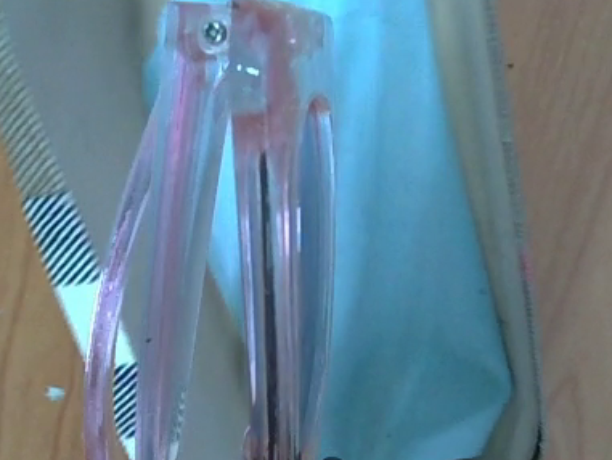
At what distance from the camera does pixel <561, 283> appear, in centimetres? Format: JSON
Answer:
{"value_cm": 21.9}
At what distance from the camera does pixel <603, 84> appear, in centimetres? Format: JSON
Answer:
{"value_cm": 20.8}
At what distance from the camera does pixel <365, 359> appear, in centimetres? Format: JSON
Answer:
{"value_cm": 16.2}
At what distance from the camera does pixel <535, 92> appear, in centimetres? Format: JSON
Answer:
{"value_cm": 19.8}
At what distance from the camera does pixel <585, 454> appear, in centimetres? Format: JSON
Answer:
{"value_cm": 24.4}
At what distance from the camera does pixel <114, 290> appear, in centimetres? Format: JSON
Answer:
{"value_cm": 11.4}
